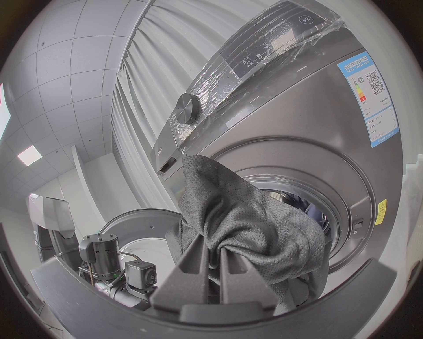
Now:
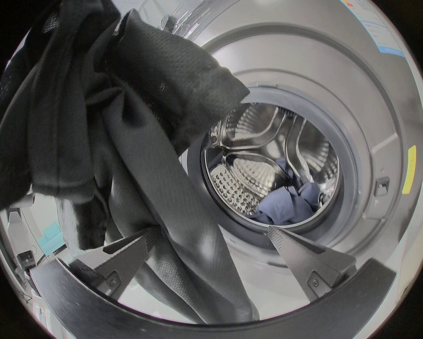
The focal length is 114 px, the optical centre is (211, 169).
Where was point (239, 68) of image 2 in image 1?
[262, 163]
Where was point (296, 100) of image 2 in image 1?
[301, 189]
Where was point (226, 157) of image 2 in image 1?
hidden
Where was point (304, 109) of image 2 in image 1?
[305, 194]
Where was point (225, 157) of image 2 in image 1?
hidden
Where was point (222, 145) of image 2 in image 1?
hidden
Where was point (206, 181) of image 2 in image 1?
hidden
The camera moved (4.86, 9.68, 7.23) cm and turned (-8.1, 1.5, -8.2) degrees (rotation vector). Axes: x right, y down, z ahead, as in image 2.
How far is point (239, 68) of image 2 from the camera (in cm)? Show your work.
Same point in image 1: (262, 163)
Lens distortion: too large to triangulate
Depth ≈ 10.7 cm
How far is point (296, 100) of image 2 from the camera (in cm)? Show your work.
Same point in image 1: (301, 189)
Lens distortion: too large to triangulate
Depth ≈ 8.6 cm
